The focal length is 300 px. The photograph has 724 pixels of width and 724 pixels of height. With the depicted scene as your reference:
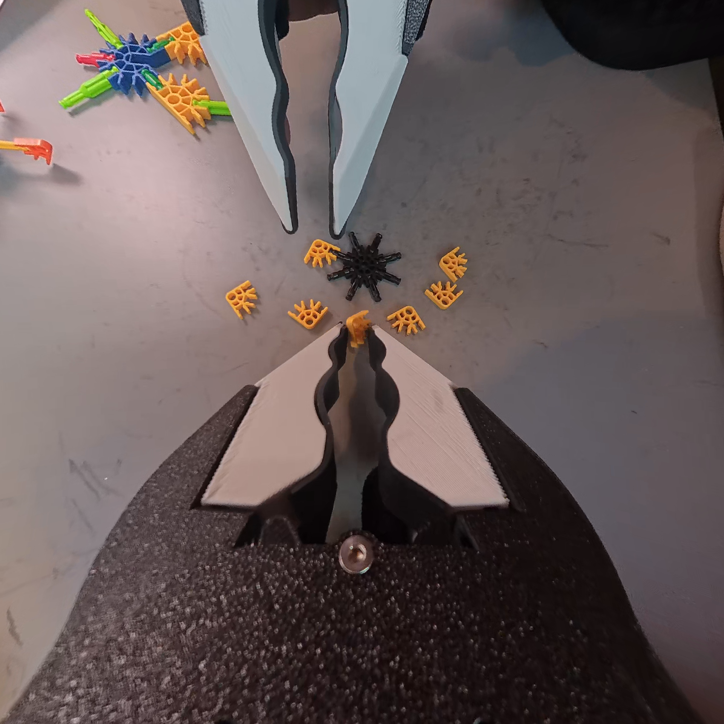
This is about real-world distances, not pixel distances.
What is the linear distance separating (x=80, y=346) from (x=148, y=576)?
0.142m

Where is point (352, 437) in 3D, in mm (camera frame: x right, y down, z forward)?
(-5, 36, 145)

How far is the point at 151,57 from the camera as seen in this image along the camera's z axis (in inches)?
6.93

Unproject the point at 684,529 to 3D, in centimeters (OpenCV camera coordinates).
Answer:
(15.3, 8.0, 14.4)

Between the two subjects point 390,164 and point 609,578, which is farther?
point 390,164

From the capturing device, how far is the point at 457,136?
0.606ft

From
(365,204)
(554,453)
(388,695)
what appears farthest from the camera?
(365,204)

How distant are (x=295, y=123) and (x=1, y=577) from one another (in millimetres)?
259

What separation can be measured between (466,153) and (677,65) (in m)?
0.173

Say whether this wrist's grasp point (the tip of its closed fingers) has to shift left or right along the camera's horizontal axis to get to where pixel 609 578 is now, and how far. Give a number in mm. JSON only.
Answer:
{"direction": "right", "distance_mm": 43}

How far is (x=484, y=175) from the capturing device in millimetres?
180

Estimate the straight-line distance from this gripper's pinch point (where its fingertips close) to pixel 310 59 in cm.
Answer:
18.1

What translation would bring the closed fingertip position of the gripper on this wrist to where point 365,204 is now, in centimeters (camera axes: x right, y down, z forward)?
(0.2, -7.5, 1.9)

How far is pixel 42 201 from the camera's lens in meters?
0.159

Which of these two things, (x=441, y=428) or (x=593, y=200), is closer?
(x=441, y=428)

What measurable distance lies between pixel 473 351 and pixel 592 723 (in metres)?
0.133

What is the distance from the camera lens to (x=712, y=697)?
13.0cm

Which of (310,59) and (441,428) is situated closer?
(441,428)

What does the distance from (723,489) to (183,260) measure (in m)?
0.294

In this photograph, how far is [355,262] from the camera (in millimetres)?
161

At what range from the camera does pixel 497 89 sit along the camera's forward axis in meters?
0.194

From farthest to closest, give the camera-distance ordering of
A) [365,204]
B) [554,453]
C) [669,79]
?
[669,79] > [365,204] > [554,453]

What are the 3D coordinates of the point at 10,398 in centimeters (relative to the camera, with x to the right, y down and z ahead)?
(-16.0, 1.7, 13.8)

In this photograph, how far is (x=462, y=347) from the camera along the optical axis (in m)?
0.157

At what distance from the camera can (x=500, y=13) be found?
208 mm

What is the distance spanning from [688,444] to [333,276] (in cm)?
19.9

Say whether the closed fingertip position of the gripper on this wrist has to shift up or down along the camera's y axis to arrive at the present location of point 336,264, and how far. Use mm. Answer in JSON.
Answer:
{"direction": "up", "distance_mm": 38}
